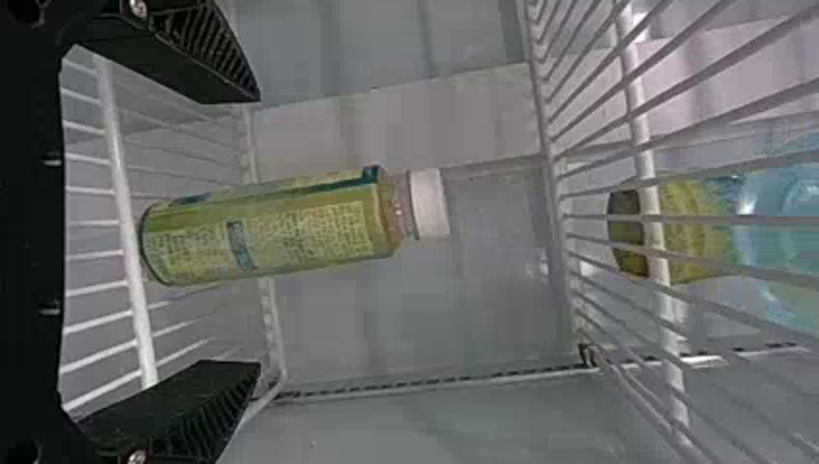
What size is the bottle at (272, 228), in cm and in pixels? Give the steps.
Physical size ≈ 17.7 cm
Endpoints: (141, 249), (444, 201)
Apparent size = √((444 − 141)² + (249 − 201)²) = 307 px
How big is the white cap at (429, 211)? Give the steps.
Physical size ≈ 3.8 cm
Endpoints: (423, 170), (434, 236)
Apparent size = √((434 − 423)² + (236 − 170)²) = 67 px
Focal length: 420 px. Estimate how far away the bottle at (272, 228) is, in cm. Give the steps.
Distance from the camera = focal length × physical size ÷ apparent size = 420 × 17.7 ÷ 307 = 24.2 cm
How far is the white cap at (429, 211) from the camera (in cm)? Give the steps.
Distance from the camera = focal length × physical size ÷ apparent size = 420 × 3.8 ÷ 67 = 23.8 cm
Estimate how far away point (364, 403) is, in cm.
35.5
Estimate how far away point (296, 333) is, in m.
0.42
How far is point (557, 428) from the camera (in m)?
0.27
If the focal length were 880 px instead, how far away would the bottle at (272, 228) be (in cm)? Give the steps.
Distance from the camera = focal length × physical size ÷ apparent size = 880 × 17.7 ÷ 307 = 50.7 cm
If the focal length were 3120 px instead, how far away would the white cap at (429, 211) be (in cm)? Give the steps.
Distance from the camera = focal length × physical size ÷ apparent size = 3120 × 3.8 ÷ 67 = 177.0 cm
